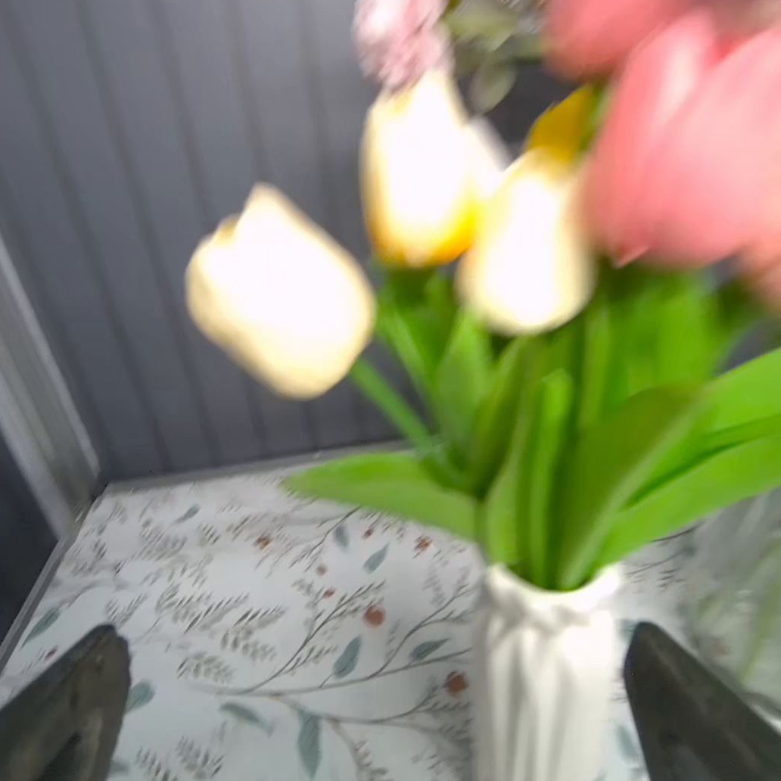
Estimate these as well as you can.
Cam-frame fingertip up/down to face the white vase at <546, 654>	down
the small pink bloom at <697, 128> gripper-relative location	right: 6.2 centimetres; up: 8.1 centimetres; forward: 4.3 centimetres
the white vase at <546, 654> camera range	18.7 centimetres
the white vase at <546, 654> lateral offset from the fingertips	right: 6.4 centimetres
